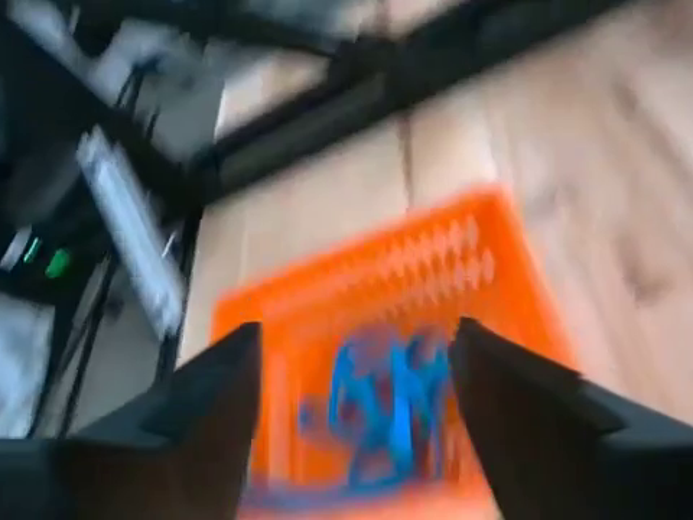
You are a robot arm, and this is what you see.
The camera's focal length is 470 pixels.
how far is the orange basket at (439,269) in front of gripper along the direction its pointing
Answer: 110 mm
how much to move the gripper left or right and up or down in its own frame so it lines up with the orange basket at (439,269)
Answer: right 46 mm; down 25 mm
